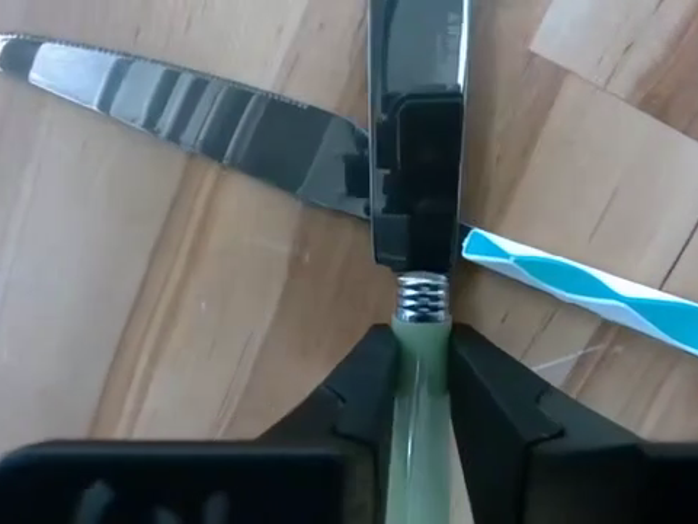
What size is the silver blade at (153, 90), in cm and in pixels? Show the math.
Real size: about 7.9 cm
Endpoints: (10, 33), (368, 177)
Apparent size = sqrt((368 - 10)^2 + (177 - 33)^2) = 386 px
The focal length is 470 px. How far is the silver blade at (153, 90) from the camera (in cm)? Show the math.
Depth = focal length * real size / apparent size = 470 * 7.9 / 386 = 9.6 cm
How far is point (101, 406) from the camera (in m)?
0.116
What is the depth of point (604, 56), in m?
0.092
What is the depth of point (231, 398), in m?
0.113
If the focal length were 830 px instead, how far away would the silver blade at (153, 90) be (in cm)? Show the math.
Depth = focal length * real size / apparent size = 830 * 7.9 / 386 = 17.0 cm
